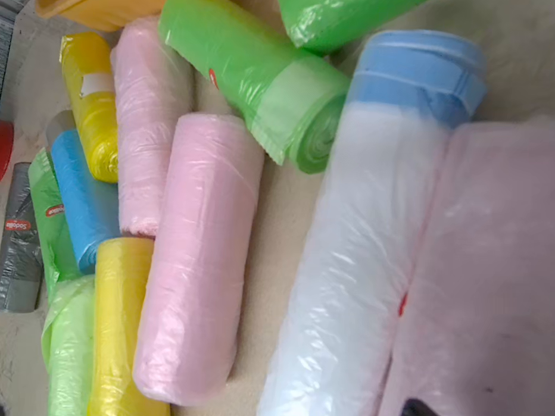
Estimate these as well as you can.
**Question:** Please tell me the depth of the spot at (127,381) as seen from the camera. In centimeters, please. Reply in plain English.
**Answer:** Looks like 22.3cm.

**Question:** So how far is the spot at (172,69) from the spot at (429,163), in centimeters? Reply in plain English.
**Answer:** Approximately 18.2cm.

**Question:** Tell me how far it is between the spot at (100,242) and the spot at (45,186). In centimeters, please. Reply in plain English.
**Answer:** My estimate is 11.7cm.

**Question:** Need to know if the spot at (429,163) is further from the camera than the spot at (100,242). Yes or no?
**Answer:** no

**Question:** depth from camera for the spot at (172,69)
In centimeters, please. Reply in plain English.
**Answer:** It's about 25.7cm away.

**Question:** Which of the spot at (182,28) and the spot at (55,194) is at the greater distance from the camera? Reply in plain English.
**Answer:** the spot at (55,194)

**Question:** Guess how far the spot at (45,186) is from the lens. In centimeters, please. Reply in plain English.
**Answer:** Maybe 33.2cm.

